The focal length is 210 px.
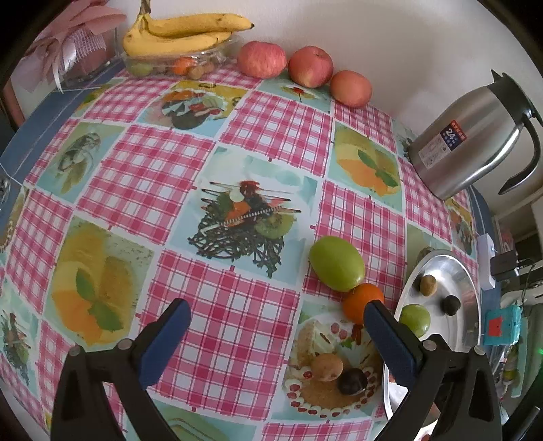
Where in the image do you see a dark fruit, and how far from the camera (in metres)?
[353,380], 0.144 metres

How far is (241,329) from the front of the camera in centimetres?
15.5

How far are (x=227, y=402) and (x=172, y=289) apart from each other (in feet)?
0.347

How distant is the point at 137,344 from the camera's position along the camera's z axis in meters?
0.061

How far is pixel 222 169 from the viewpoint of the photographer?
19.6 centimetres

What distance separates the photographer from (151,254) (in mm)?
154

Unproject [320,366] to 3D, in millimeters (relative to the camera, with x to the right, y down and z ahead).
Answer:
(36, 102, 143)

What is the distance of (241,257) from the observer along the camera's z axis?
0.173 metres

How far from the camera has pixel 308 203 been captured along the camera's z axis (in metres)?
0.206

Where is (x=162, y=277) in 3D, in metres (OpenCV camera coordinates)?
(-0.093, 0.032, 0.151)

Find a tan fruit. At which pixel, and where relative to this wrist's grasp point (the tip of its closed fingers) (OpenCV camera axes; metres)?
(327, 367), offset (0.042, 0.068, 0.009)

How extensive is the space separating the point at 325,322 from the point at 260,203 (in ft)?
0.407

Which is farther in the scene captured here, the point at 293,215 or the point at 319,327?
the point at 293,215

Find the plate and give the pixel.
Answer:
[465, 288]

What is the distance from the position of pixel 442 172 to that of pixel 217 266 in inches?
13.87

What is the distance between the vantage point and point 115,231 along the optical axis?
0.494 ft

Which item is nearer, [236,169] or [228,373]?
[228,373]

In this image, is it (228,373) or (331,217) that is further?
(331,217)

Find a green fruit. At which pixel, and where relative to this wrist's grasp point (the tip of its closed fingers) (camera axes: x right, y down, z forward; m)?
[337,264], offset (0.048, -0.015, 0.025)

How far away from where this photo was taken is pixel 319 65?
0.241m

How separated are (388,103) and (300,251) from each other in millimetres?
371
